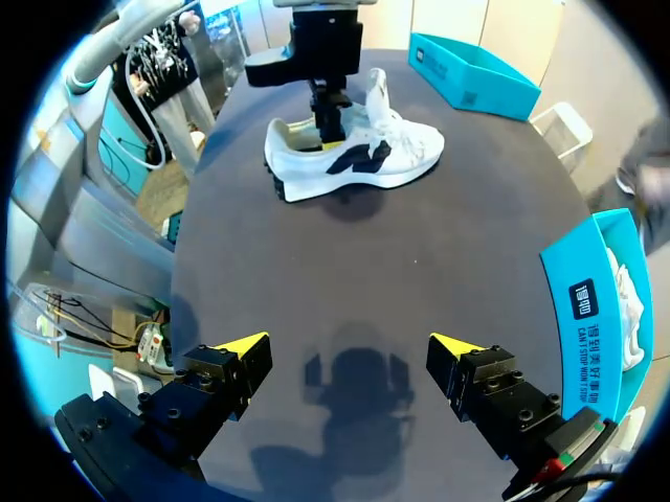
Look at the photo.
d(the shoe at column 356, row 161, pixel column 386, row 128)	6 cm
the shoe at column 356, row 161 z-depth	29 cm
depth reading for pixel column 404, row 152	29 cm
